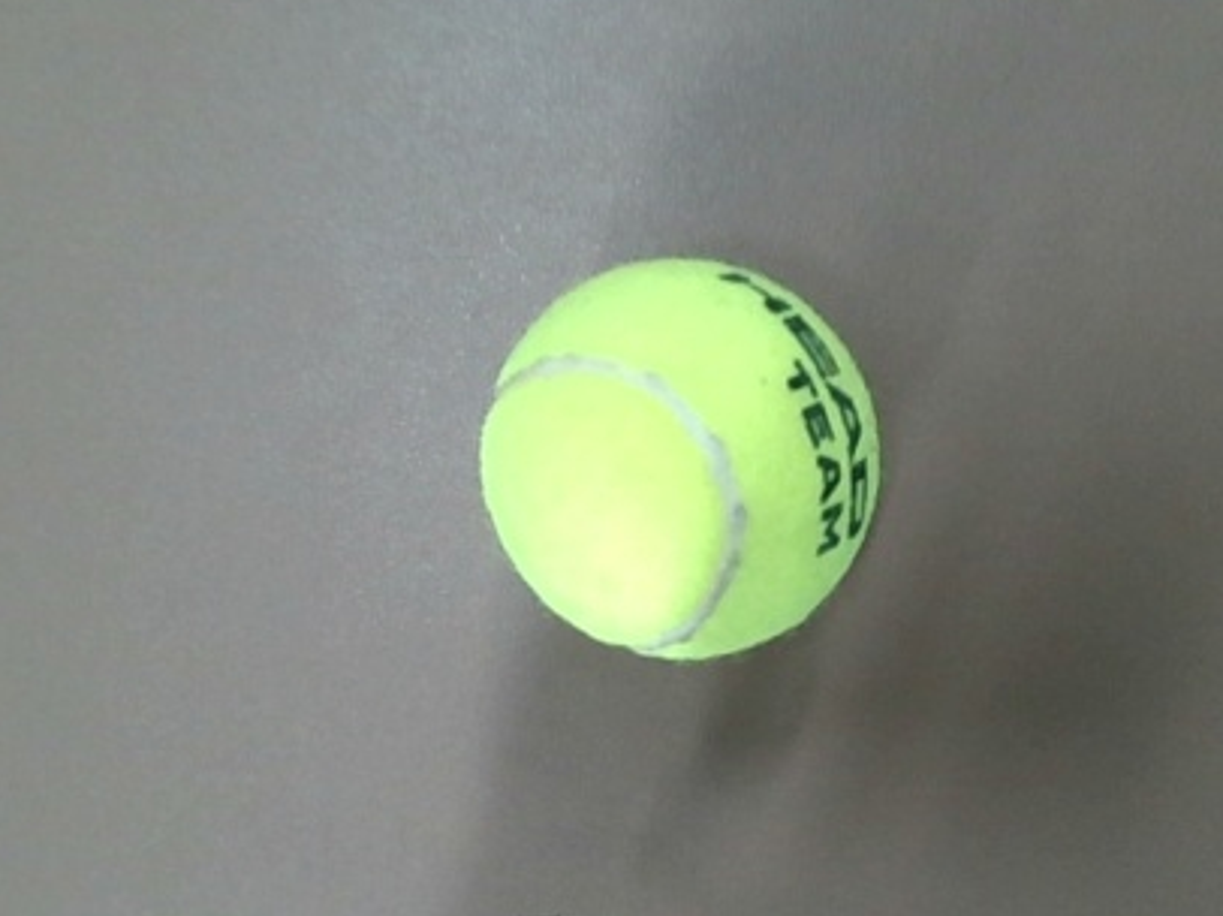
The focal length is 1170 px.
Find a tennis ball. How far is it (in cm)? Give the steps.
Pixel: (679, 429)
Opposite edges: (619, 644), (744, 269)
Size in the image = √((744 - 619)² + (644 - 269)²) = 395 px
True size ≈ 6.4 cm
Distance = focal length × true size / size in the image = 1170 × 6.4 / 395 = 19.0 cm
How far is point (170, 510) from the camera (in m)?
0.234
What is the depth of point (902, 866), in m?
0.237
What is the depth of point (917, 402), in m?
0.222
